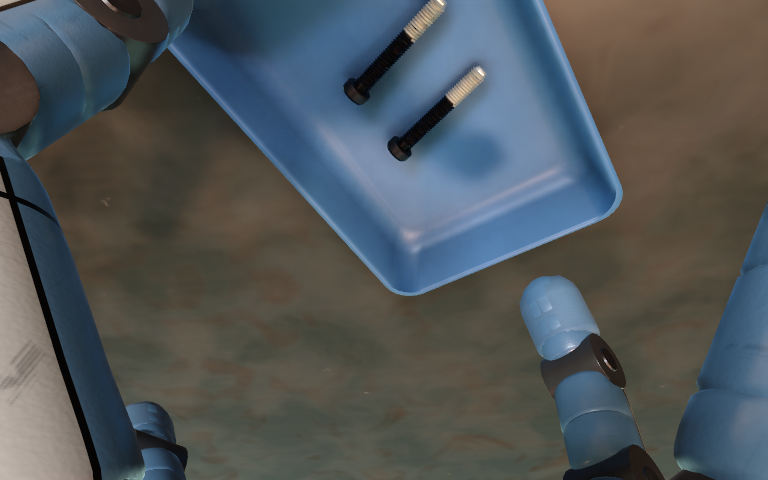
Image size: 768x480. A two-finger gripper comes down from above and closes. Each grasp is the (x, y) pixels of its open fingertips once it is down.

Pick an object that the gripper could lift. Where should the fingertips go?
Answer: [[407, 85], [463, 130]]

